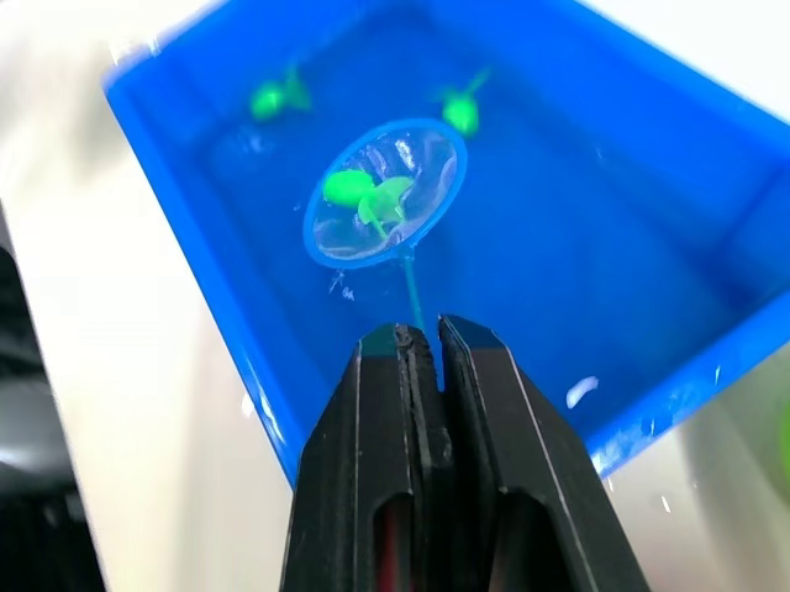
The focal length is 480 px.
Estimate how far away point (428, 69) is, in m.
0.252
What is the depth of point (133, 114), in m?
0.238
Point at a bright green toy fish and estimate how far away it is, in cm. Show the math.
Pixel: (273, 98)
Edges: (251, 113), (303, 87)
Size in pixels = sqrt((303 - 251)**2 + (113 - 87)**2) = 58 px
Physical size ~ 3.4 cm
Depth = focal length * physical size / size in pixels = 480 * 3.4 / 58 = 28.1 cm
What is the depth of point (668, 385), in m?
0.127
